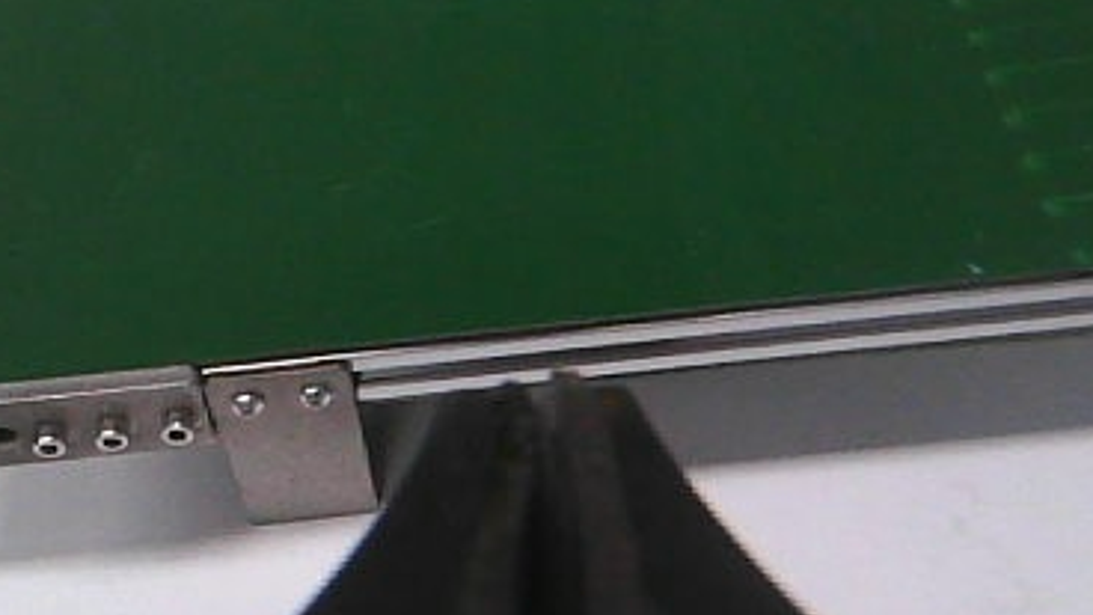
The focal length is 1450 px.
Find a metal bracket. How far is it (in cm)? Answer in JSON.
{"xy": [283, 417], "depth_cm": 34.3}
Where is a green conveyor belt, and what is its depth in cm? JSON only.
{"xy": [435, 129], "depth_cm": 37.8}
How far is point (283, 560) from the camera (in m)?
0.377
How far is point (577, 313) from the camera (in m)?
0.338
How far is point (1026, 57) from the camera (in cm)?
38.9
